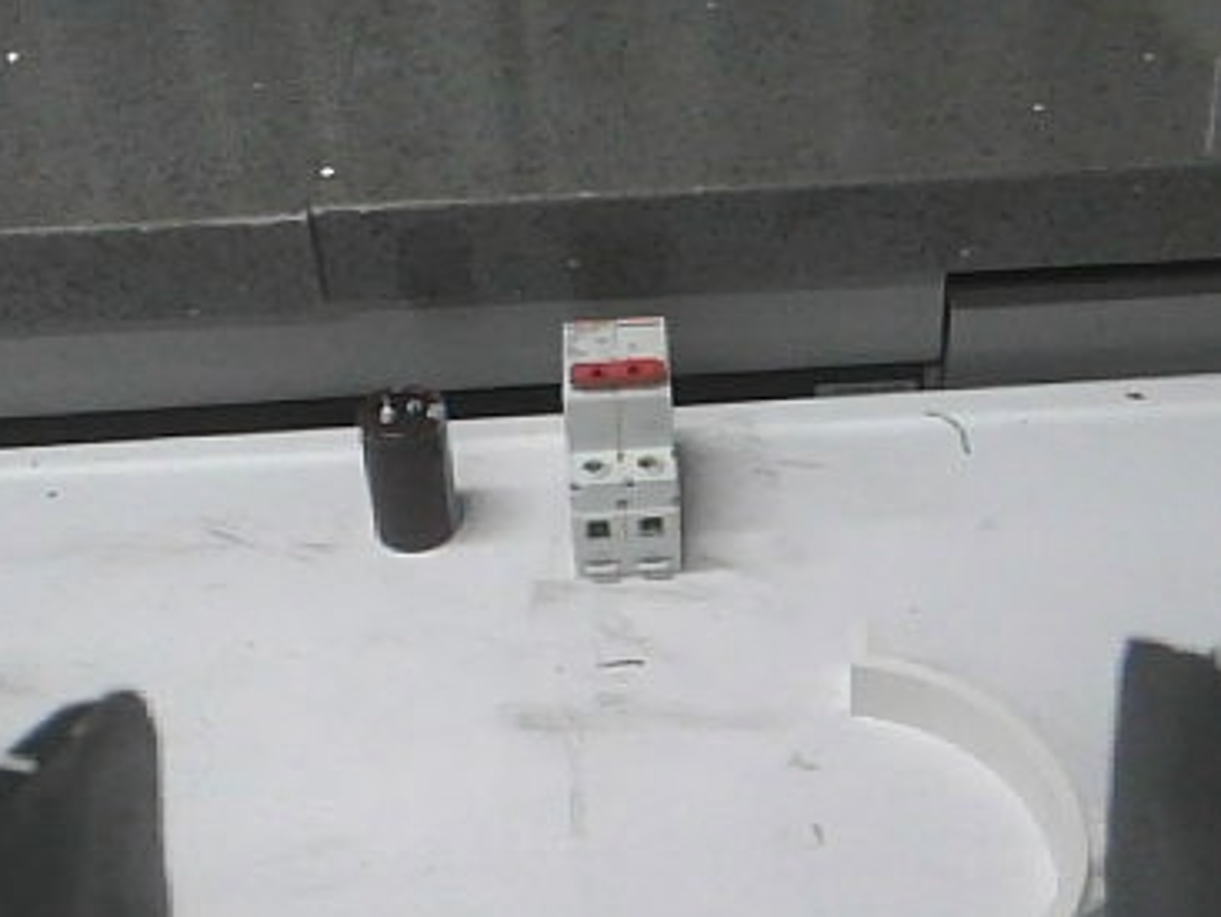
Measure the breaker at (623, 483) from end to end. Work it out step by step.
Real size ≈ 8.3 cm
Edges: (613, 322), (629, 575)
Size in the image = √((629 - 613)² + (575 - 322)²) = 254 px
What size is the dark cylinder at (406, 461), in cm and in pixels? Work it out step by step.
Real size ≈ 5.7 cm
Edges: (399, 392), (417, 551)
Size in the image = √((417 - 399)² + (551 - 392)²) = 160 px
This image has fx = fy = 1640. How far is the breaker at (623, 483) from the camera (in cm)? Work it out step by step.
Distance from the camera = focal length × real size / size in the image = 1640 × 8.3 / 254 = 53.6 cm
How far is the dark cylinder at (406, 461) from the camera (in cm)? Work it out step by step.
Distance from the camera = focal length × real size / size in the image = 1640 × 5.7 / 160 = 58.4 cm
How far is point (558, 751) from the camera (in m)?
0.48
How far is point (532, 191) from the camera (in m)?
0.57
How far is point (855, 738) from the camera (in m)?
0.48
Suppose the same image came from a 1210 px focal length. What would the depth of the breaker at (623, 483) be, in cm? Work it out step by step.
Distance from the camera = focal length × real size / size in the image = 1210 × 8.3 / 254 = 39.5 cm
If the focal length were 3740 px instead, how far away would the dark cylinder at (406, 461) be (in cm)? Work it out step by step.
Distance from the camera = focal length × real size / size in the image = 3740 × 5.7 / 160 = 133.2 cm
